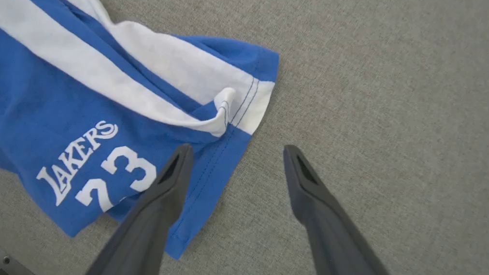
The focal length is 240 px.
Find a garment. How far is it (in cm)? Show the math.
Position in the image: (73, 94)
Opposite edges: (34, 201), (104, 10)
Size in the image = √((104 − 34)² + (201 − 10)²) = 203 px
Actual size ≈ 12.9 cm
Distance = focal length × actual size / size in the image = 240 × 12.9 / 203 = 15.3 cm
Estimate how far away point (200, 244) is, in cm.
16.5
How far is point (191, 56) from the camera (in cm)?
16.2
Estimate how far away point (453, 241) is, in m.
0.177
